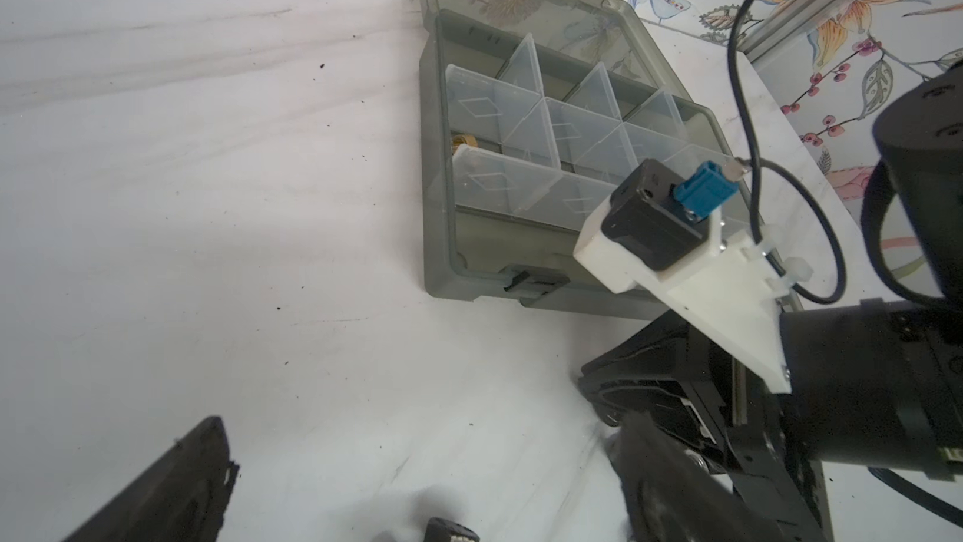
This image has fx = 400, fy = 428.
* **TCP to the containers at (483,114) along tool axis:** 0.212 m
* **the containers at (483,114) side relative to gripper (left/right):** Right
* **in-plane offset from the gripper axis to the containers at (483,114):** 0.040 m right, then 0.022 m up
